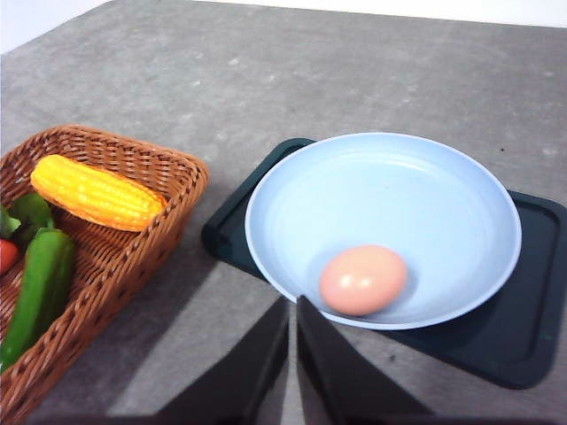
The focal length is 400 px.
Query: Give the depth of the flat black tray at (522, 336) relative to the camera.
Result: 25.2 centimeters.
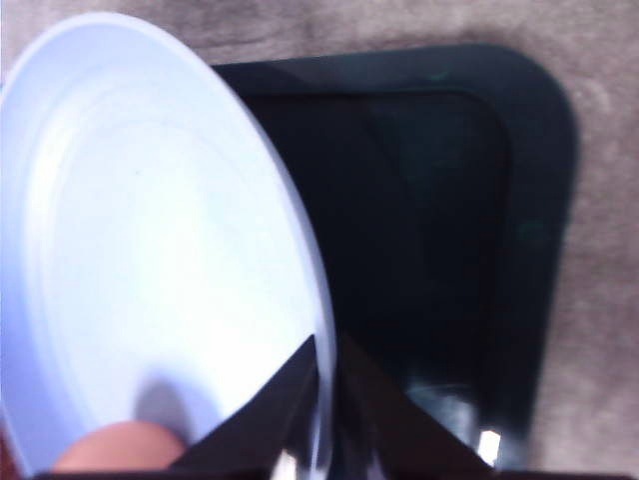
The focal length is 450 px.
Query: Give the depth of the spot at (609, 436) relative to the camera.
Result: 10.1 centimeters.
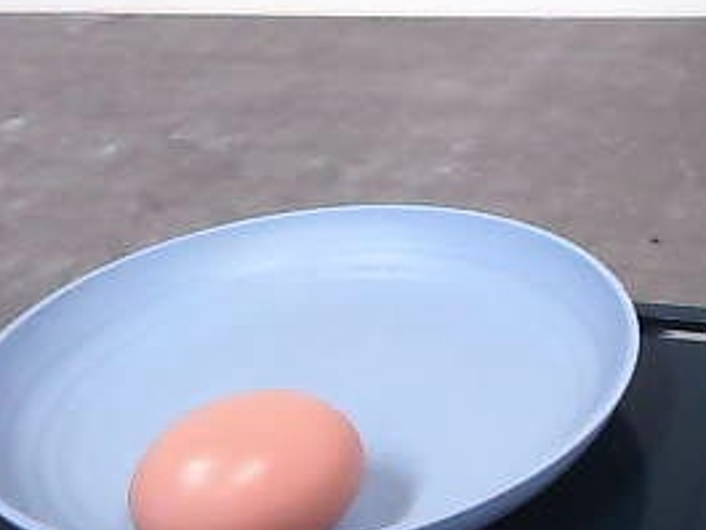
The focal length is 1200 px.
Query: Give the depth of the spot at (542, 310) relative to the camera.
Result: 38.8 centimeters.
